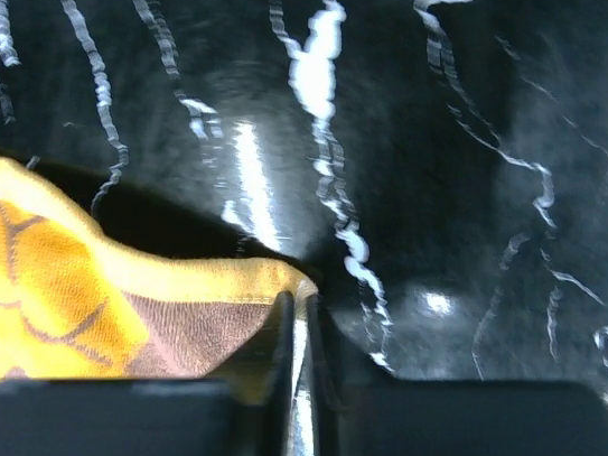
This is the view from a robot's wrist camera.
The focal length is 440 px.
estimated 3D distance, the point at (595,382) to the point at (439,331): 5.3 centimetres
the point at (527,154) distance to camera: 11.9 centimetres
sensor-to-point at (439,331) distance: 14.4 centimetres
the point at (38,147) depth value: 15.2 centimetres
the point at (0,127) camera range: 15.2 centimetres
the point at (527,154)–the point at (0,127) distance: 16.9 centimetres
